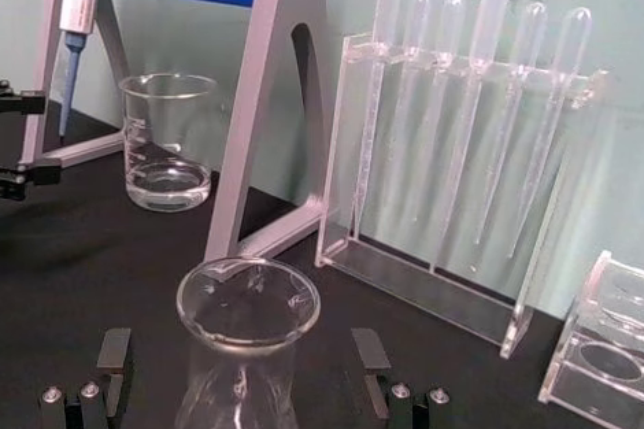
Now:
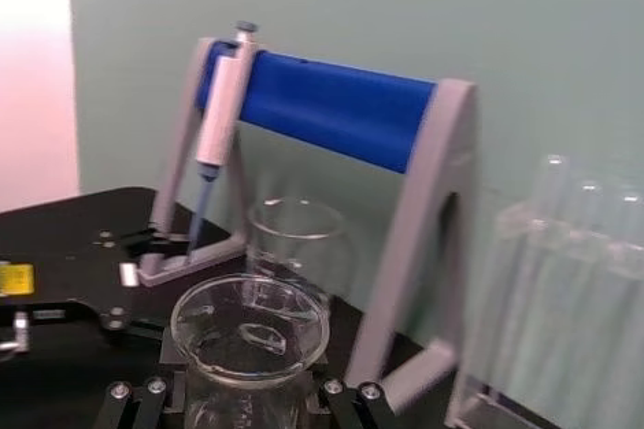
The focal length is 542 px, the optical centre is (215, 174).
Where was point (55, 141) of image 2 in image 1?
out of view
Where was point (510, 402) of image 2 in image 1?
[376, 243]
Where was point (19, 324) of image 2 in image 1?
out of view
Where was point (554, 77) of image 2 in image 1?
out of view
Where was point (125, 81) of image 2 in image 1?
out of view
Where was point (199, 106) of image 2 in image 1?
out of view
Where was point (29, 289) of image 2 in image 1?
out of view
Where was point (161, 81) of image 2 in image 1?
out of view
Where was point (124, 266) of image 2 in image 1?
out of view
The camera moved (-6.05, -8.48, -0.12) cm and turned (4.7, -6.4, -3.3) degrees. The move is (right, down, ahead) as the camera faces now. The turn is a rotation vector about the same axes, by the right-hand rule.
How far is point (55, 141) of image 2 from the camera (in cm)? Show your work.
Match in image 1: out of view, so can't triangulate
Estimated depth ~ 108.6 cm
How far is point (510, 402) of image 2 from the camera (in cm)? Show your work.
Match in image 1: (376, 243)
Lens distortion: small
Corrected for the turn = (376, 243) rotated by (-4.7, 6.4, 3.3) degrees = (442, 304)
Disparity in y = 304 - 402 = -98 px
Pixels from centre = 304 - 174 = 130 px
Depth = (focal length * move down - pixels from centre * move ahead) / disparity = (542 * (-8.48) - 130 * (-0.12)) / (-98) = (-4596.16 - (-15.6)) / (-98) = -4580.56 / (-98) = 46.7 cm
